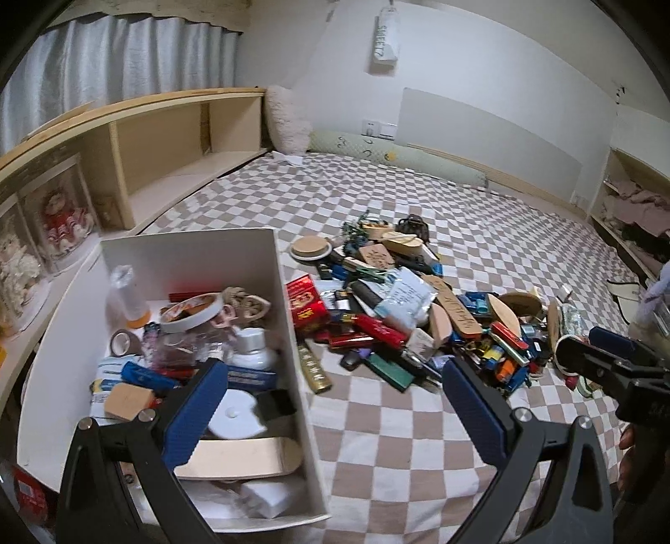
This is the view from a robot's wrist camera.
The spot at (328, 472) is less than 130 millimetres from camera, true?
no
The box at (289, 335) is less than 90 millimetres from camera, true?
no
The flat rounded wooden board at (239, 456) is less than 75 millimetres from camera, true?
no
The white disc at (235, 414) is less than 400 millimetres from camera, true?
yes
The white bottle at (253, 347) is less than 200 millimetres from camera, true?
no
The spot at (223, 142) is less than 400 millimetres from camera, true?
no
